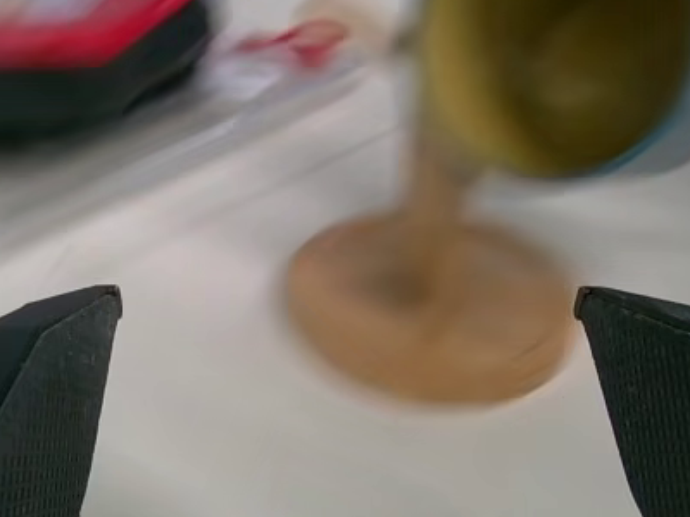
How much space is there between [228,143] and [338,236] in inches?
5.38

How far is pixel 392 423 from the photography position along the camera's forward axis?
242mm

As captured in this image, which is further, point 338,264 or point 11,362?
point 338,264

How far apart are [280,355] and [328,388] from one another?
0.02 meters

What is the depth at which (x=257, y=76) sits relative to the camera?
466 mm

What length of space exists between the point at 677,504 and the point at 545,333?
19.4 centimetres

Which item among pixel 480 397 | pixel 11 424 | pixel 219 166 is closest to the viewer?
pixel 11 424

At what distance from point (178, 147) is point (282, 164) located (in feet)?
0.20

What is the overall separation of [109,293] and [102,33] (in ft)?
0.97

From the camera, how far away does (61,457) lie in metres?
0.07

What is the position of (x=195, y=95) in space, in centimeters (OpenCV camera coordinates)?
(-9.6, -10.5, 43.3)

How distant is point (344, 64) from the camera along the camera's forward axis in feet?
1.65

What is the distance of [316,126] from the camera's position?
0.44 m

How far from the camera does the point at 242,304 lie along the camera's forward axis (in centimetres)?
28.7

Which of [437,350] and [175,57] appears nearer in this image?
[437,350]

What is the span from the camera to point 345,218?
0.34 m

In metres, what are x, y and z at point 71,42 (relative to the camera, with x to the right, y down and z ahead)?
(-0.140, -0.112, 0.338)

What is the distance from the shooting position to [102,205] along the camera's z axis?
0.35m

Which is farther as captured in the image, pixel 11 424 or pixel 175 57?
pixel 175 57

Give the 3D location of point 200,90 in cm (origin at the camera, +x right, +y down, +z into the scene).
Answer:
(-9.4, -11.0, 43.9)

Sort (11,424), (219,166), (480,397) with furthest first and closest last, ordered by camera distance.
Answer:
(219,166), (480,397), (11,424)

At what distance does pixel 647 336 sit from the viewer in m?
0.09
